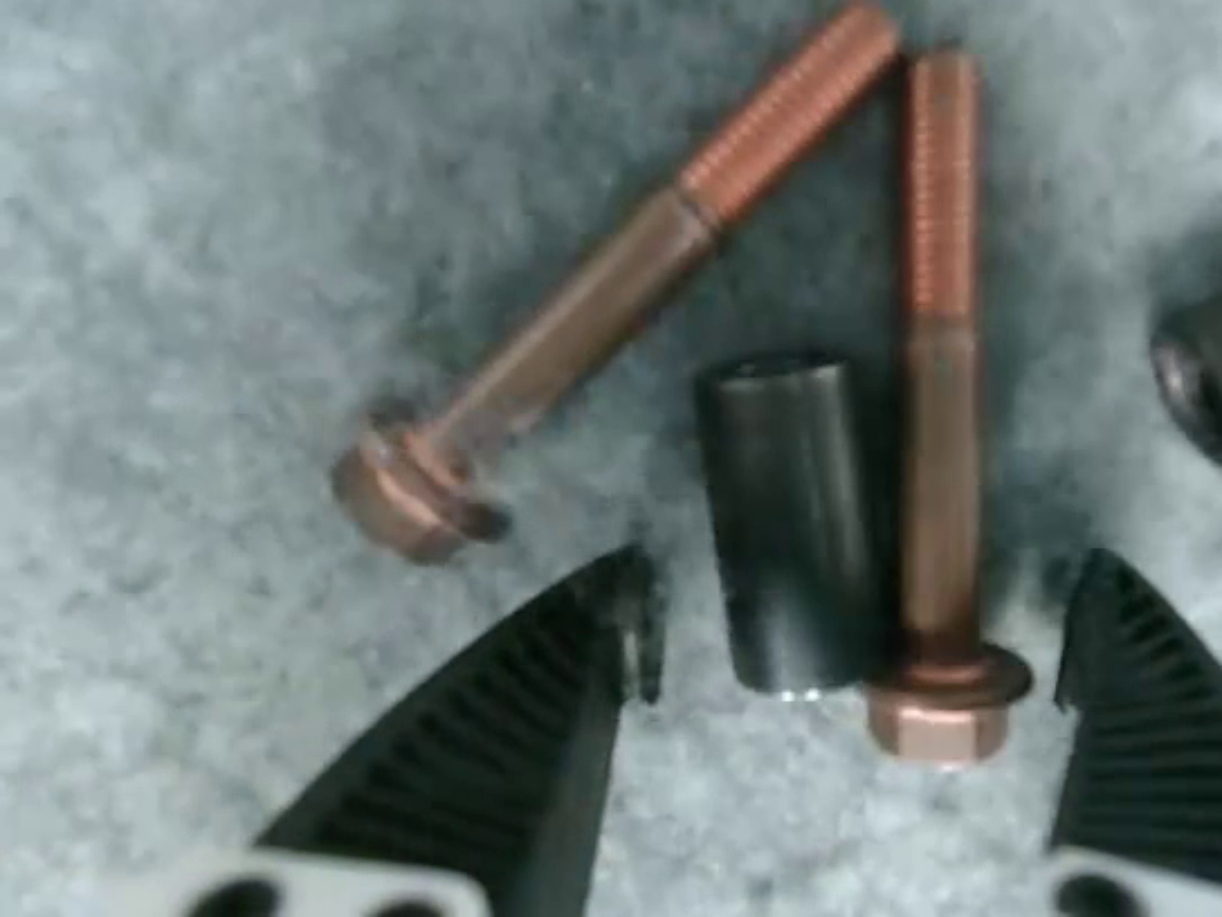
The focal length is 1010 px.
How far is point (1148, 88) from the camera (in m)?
0.114
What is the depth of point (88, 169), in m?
0.112
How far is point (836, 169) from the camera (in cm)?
11.5
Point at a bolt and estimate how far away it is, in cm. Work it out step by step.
Pixel: (407, 479)
Opposite edges: (371, 539), (817, 141)
Apparent size = √((817 − 371)² + (539 − 141)²) = 598 px
Physical size ≈ 6.3 cm
Distance from the camera = focal length × physical size / apparent size = 1010 × 6.3 / 598 = 10.6 cm
